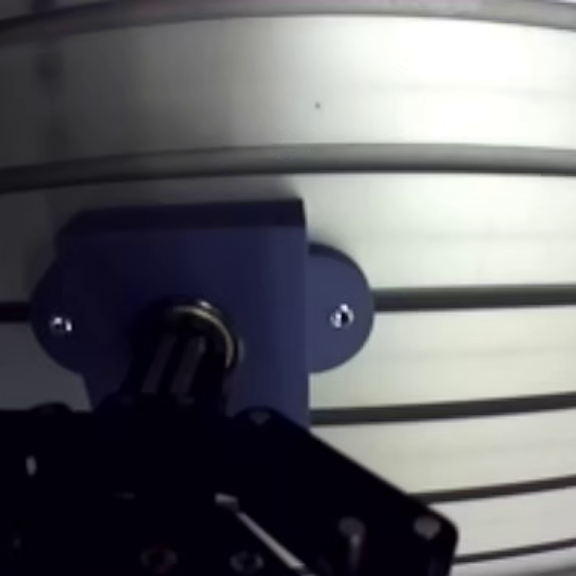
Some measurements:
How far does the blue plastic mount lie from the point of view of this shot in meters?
0.175

